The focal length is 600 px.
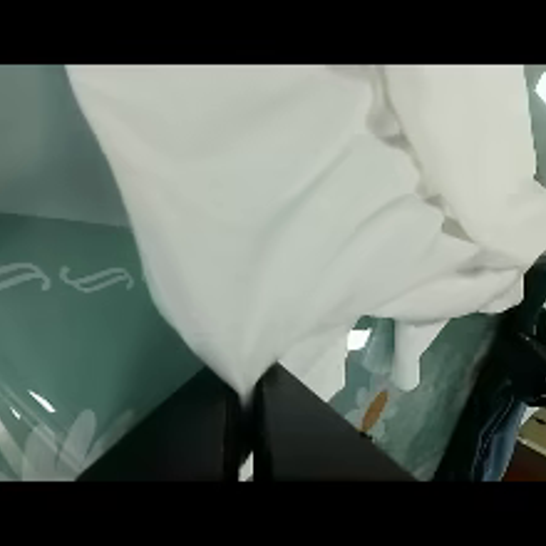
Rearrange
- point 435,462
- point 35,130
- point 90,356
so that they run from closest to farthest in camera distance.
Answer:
point 35,130, point 90,356, point 435,462

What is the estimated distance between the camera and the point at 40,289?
18.6 cm

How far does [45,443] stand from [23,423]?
16 mm

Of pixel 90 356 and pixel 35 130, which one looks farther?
pixel 90 356

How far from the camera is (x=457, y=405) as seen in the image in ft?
2.403

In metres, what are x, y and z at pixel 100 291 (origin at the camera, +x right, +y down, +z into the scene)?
(-0.060, 0.006, 0.206)

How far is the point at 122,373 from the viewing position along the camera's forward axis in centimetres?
23.2

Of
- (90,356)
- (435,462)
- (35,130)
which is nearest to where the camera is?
(35,130)

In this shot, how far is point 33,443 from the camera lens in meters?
0.209

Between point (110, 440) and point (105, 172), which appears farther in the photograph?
point (110, 440)

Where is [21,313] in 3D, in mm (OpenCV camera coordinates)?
(-79, 13, 184)

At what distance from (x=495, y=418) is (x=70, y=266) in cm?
70.3

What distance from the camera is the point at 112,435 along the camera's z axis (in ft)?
0.791

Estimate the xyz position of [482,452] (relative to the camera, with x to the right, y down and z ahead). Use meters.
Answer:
(0.277, 0.239, 0.793)

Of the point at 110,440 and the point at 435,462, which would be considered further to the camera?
the point at 435,462

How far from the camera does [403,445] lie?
60.8cm

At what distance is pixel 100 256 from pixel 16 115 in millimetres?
57

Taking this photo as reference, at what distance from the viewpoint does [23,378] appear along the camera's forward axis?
19.4 centimetres

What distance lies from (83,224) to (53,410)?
70mm

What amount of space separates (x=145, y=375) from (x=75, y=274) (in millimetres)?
65

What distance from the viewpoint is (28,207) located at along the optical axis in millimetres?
172

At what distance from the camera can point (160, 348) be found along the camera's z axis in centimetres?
24.3

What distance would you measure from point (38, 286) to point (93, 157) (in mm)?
44
